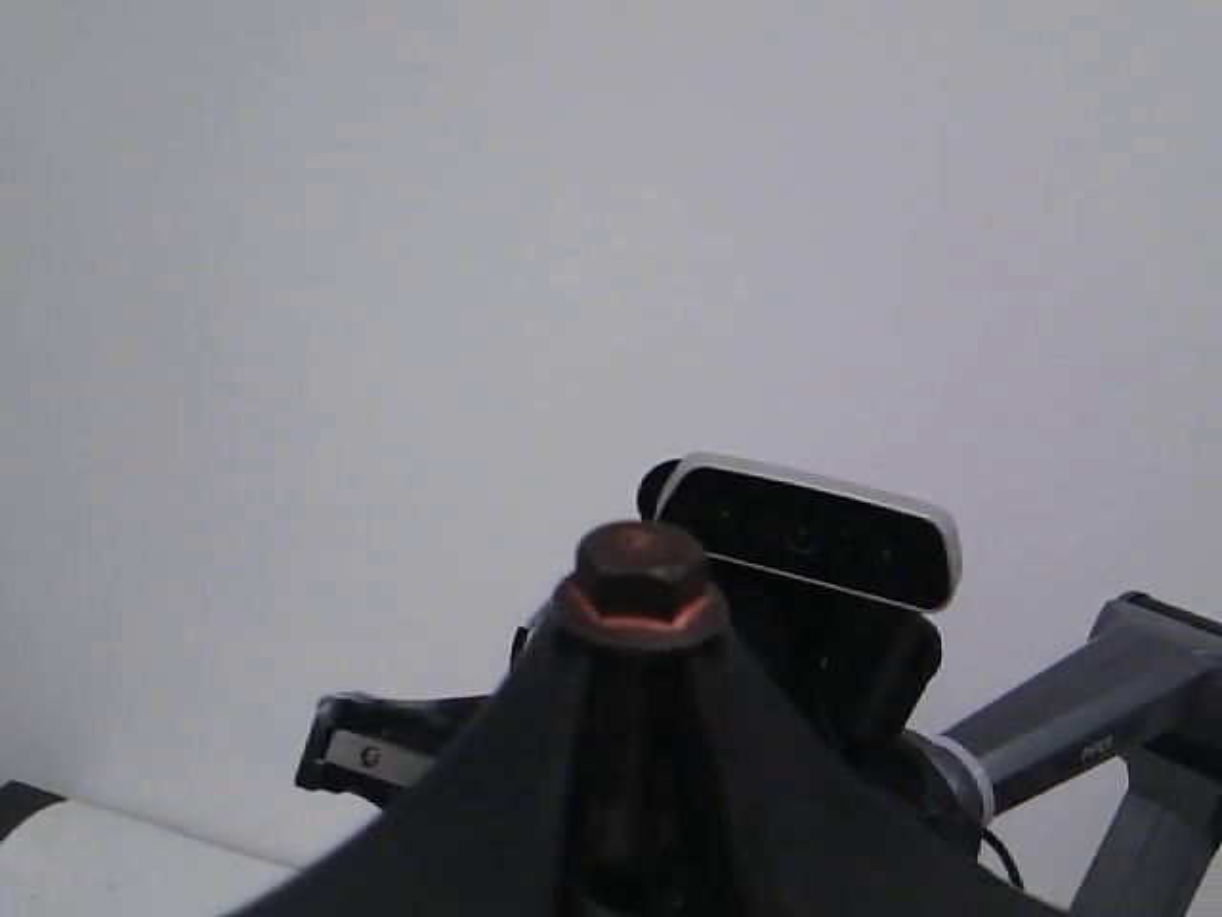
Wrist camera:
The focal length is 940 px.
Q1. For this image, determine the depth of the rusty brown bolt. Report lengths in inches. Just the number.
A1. 4.1

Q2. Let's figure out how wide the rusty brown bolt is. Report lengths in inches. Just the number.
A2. 0.6

